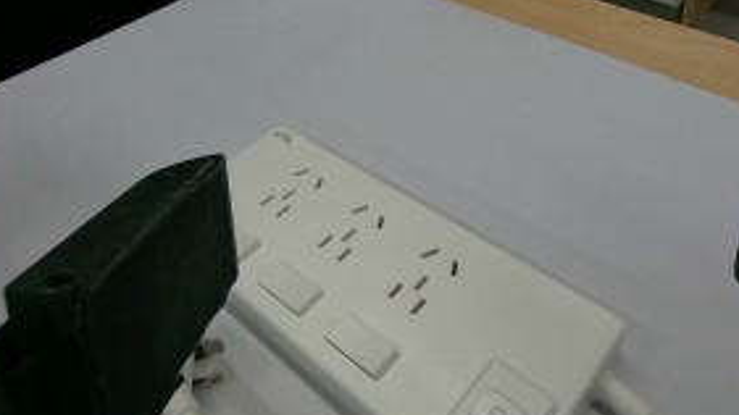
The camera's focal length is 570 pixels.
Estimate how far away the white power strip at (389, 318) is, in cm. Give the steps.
Actual size ≈ 8.9 cm
Edges: (339, 406), (446, 219)
Size in pixels = √((446 − 339)² + (406 − 219)²) = 215 px
Depth = focal length × actual size ÷ size in pixels = 570 × 8.9 ÷ 215 = 23.6 cm
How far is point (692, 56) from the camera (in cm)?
41.6
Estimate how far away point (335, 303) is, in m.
0.237
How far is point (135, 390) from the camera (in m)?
0.067
